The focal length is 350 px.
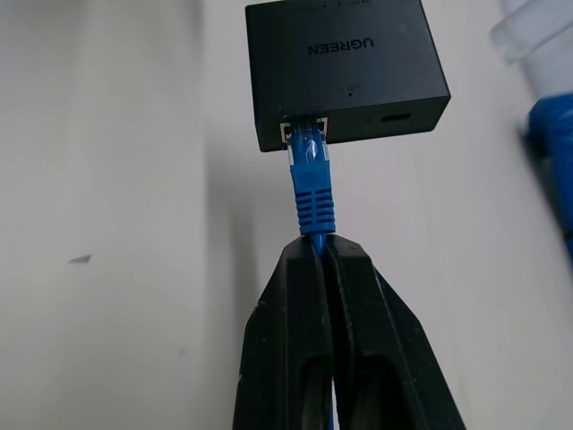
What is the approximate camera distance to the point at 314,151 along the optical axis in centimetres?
10.3

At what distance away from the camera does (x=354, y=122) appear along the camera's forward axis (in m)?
0.107

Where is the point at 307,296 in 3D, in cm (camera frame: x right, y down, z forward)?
(0.5, 1.5, 6.6)

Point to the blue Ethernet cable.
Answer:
(308, 184)

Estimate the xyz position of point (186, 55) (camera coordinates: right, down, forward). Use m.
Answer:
(-0.053, -0.089, 0.197)

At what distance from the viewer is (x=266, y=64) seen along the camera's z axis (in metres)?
0.106

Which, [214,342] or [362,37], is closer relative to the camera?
[362,37]

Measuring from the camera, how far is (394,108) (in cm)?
10.3

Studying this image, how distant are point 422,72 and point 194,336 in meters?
0.125

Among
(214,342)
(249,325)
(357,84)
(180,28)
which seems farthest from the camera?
(180,28)

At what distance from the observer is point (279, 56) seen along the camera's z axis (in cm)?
10.7

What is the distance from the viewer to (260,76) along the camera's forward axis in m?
0.105

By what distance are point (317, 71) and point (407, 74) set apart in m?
0.026

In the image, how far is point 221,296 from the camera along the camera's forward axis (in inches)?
6.16

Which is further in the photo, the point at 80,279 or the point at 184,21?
the point at 184,21

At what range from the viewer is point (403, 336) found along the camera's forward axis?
0.206 ft
